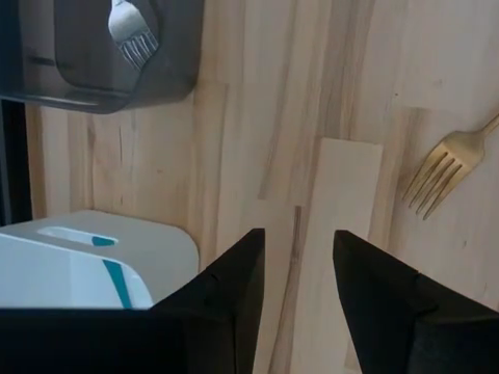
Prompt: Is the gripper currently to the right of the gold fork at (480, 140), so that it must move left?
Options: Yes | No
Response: No

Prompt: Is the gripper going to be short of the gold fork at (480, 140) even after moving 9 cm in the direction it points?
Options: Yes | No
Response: Yes

